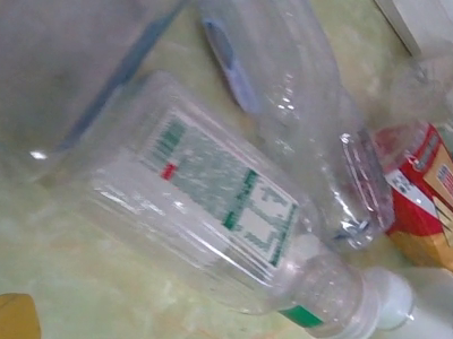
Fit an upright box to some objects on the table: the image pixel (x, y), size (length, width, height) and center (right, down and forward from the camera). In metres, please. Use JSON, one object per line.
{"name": "water bottle blue label", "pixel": [239, 84], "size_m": [0.054, 0.003, 0.026], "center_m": [-0.001, -0.052, 0.238]}

